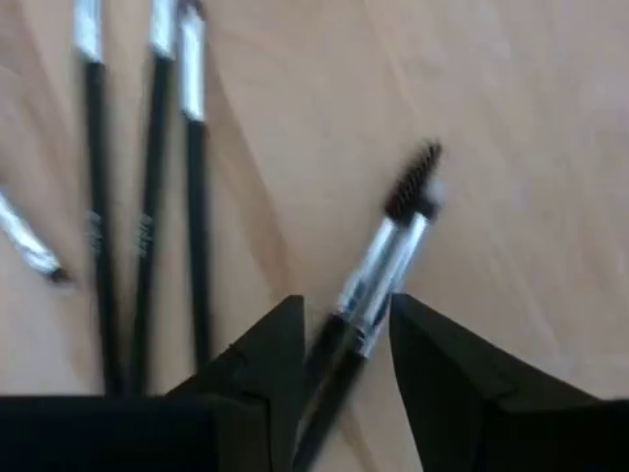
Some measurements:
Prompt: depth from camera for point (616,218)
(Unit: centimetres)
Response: Approximately 11.9cm

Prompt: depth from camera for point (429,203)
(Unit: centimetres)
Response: Approximately 11.8cm

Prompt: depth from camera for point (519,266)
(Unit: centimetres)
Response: Approximately 11.8cm

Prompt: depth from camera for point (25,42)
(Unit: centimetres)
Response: Approximately 11.7cm

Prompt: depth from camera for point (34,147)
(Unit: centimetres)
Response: Approximately 11.6cm

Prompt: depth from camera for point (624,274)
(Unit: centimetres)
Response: Approximately 11.8cm

